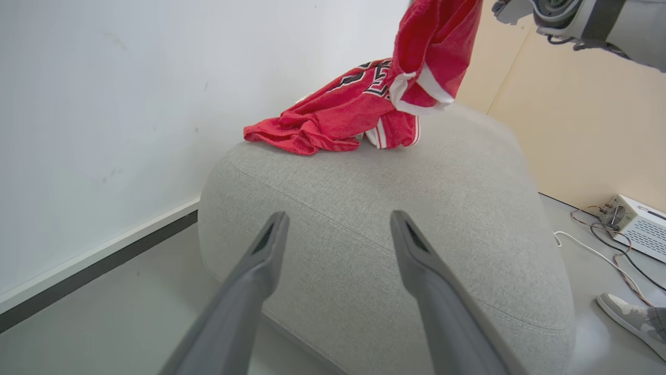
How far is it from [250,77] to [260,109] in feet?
0.327

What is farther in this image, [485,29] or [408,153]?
[485,29]

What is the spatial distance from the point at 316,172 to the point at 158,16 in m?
0.383

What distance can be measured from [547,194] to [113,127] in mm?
1795

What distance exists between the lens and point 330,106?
41.3cm

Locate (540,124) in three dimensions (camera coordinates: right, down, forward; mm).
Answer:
(1031, -370, 1232)

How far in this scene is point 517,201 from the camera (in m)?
0.397

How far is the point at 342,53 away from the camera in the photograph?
3.134 feet

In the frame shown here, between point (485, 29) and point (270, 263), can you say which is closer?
point (270, 263)

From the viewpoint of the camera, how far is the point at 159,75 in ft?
1.481

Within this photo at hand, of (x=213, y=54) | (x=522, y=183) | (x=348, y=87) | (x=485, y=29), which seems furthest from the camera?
(x=485, y=29)

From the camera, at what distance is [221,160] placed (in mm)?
389

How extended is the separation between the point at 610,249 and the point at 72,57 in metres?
1.779

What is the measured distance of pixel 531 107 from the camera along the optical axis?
4.011 ft

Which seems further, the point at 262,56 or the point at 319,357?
the point at 262,56

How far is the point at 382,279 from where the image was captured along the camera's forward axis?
0.293m

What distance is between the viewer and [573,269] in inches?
35.35

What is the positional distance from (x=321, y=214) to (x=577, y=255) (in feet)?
3.944

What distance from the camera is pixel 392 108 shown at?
383 mm

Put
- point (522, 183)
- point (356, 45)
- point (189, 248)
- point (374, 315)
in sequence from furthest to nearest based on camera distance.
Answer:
point (356, 45) > point (189, 248) > point (522, 183) > point (374, 315)

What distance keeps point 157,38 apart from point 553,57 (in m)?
1.513

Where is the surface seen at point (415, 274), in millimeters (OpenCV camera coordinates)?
(25, 23, 77)

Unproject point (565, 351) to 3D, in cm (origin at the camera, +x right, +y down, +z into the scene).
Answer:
(25.4, 16.8, 26.2)
